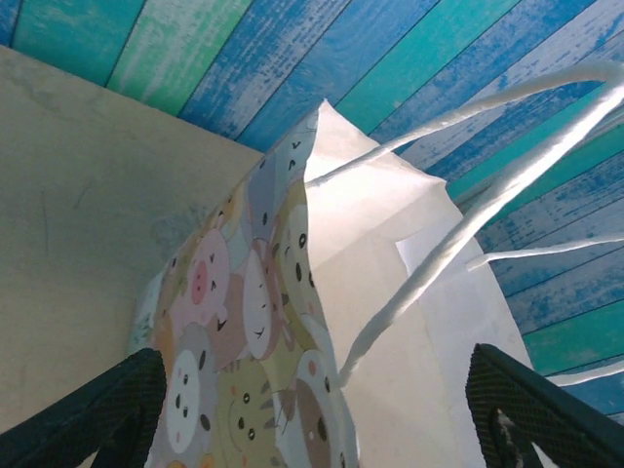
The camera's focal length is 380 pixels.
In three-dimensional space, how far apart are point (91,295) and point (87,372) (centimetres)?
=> 6.5 cm.
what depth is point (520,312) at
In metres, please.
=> 0.763 m.
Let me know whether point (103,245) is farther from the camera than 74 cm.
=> No.
